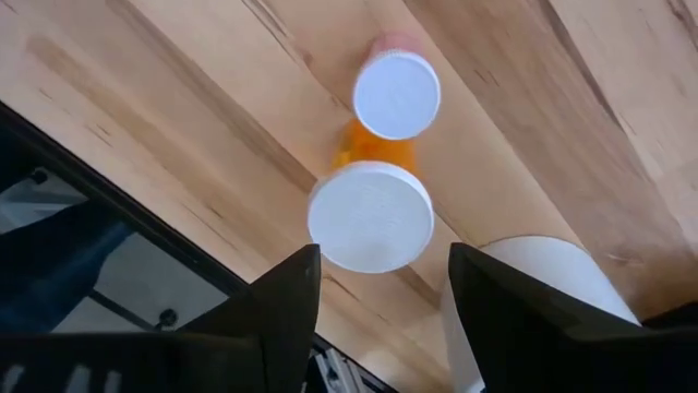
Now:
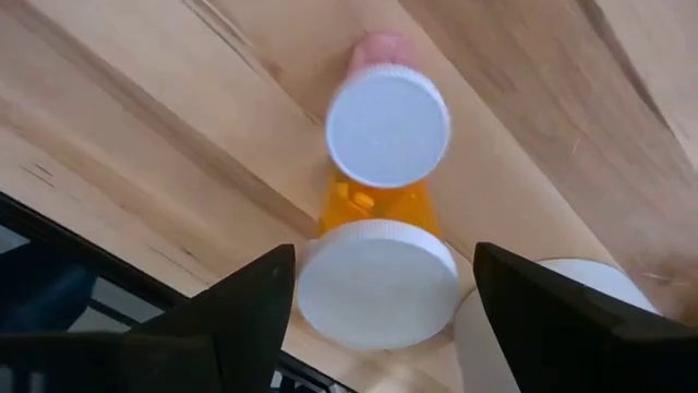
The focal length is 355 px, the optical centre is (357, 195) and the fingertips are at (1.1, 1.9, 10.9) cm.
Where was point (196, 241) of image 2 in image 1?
[224, 203]
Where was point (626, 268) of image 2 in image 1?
[589, 248]
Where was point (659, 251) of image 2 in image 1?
[617, 235]
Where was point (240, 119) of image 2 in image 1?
[276, 98]
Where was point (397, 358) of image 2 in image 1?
[389, 324]
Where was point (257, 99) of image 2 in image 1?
[292, 83]
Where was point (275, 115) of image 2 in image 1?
[305, 96]
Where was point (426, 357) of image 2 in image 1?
[415, 325]
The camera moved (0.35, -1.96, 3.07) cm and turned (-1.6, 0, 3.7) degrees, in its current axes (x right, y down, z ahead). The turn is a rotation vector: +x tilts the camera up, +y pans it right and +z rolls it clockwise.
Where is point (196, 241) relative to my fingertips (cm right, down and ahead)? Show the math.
Same point in image 1: (224, 203)
Lens distortion: small
With the camera's turn undone = (224, 203) rotated by (1.6, 0, -3.7) degrees = (225, 202)
Parallax in y = 202 - 241 = -39 px
Pixels from centre = 202 - 195 = 7 px
Depth = (focal length · move down - pixels from centre · move ahead) / parallax = (355 · (-1.96) - 7 · 3.07) / (-39) = (-695.8 - 21.49) / (-39) = -717.29 / (-39) = 18.4 cm
Right of the camera = (x - centre x) · depth / focal length = (196 - 357) · 18.4 / 355 = -8.3 cm
Down from the camera = (y - centre y) · depth / focal length = (241 - 195) · 18.4 / 355 = 2.4 cm
From the fingertips = (right, down, depth) - fingertips = (-8.3, 2.4, 18.4) - (1.1, 1.9, 10.9) = (-9.4, 0.5, 7.5) cm
If I closed now, would that point be between the fingertips? no
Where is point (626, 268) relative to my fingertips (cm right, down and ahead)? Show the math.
Same point in image 1: (589, 248)
Lens distortion: small
With the camera's turn undone = (589, 248) rotated by (1.6, 0, -3.7) degrees = (591, 223)
Parallax in y = 223 - 268 = -45 px
Pixels from centre = 223 - 195 = 28 px
Depth = (focal length · move down - pixels from centre · move ahead) / parallax = (355 · (-1.96) - 28 · 3.07) / (-45) = (-695.8 - 85.96) / (-45) = -781.76 / (-45) = 17.4 cm
Right of the camera ≈ 13.4 cm
Down from the camera ≈ 3.6 cm
From the fingertips = (right, down, depth) - fingertips = (13.4, 3.6, 17.4) - (1.1, 1.9, 10.9) = (12.3, 1.7, 6.5) cm
If I closed now, would that point be between the fingertips? no
